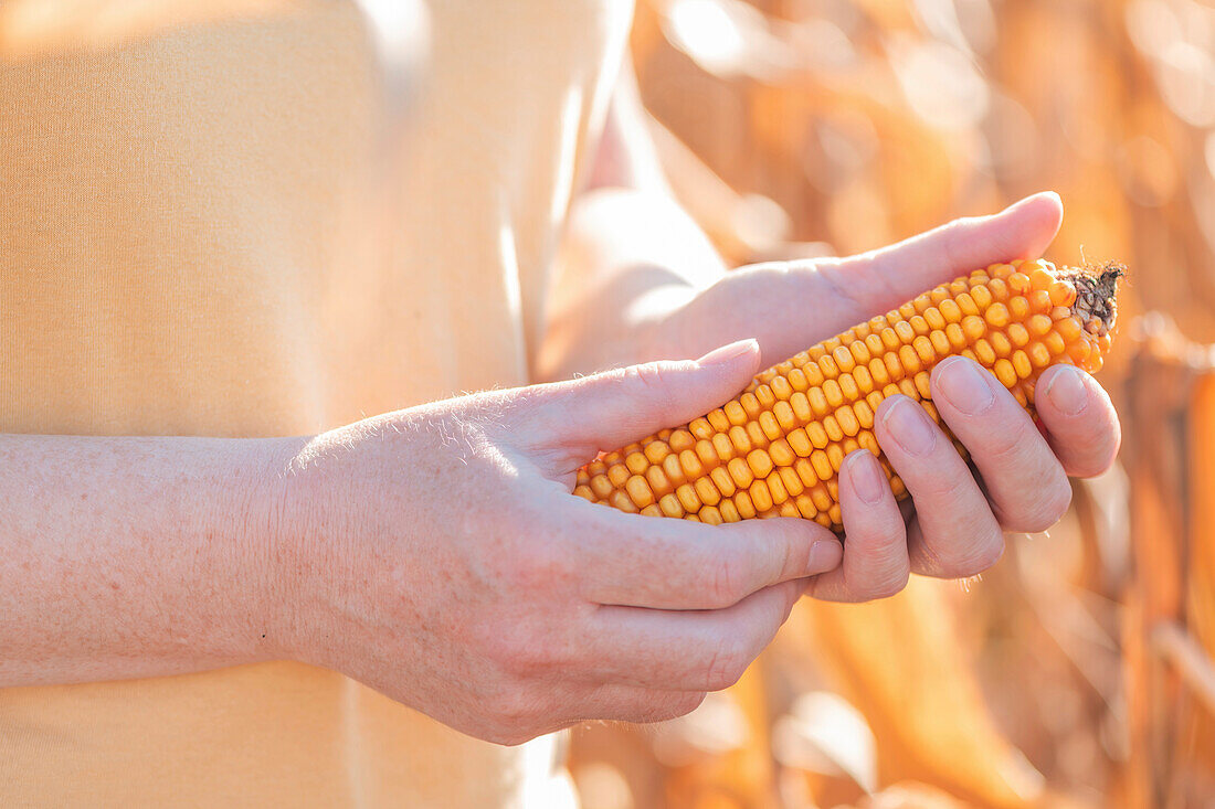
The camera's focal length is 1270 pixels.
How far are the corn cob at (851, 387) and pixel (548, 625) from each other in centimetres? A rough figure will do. 11
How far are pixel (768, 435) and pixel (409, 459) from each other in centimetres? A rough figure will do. 10
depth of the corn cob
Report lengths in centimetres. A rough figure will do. 35
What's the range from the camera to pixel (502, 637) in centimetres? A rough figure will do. 31
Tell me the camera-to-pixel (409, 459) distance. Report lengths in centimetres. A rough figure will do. 31
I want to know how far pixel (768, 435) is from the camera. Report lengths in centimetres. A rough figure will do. 35
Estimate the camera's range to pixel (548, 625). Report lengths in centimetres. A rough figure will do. 31
